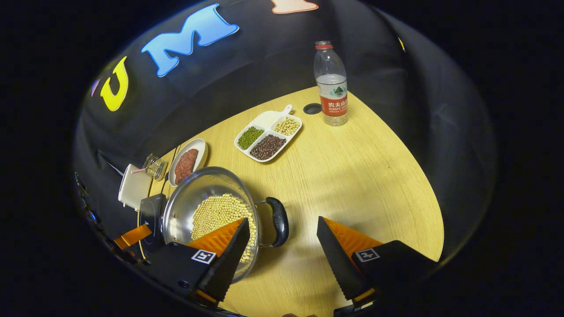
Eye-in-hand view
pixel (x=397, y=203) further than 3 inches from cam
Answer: Yes
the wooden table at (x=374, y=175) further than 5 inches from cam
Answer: Yes
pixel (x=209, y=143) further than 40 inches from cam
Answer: No
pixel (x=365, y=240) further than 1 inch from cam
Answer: Yes
